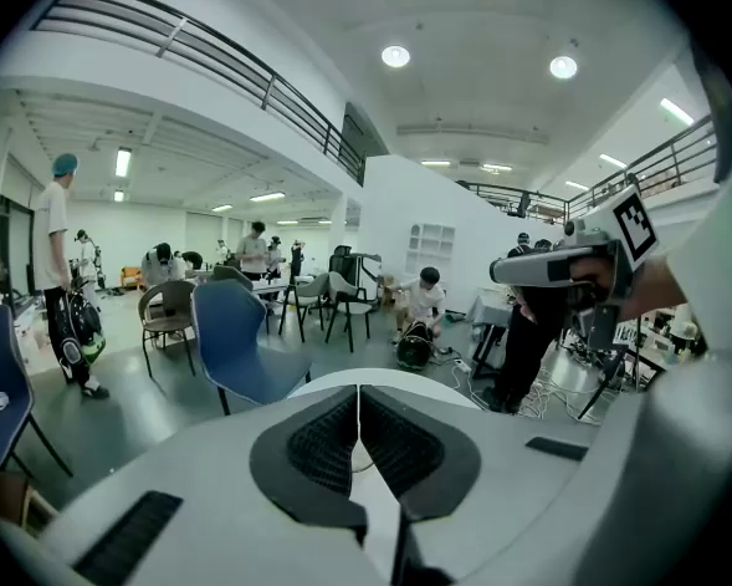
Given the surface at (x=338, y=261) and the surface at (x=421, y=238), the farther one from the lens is the surface at (x=421, y=238).
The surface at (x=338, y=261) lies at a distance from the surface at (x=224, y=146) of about 2.9 meters.
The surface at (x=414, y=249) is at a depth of 4.6 meters.
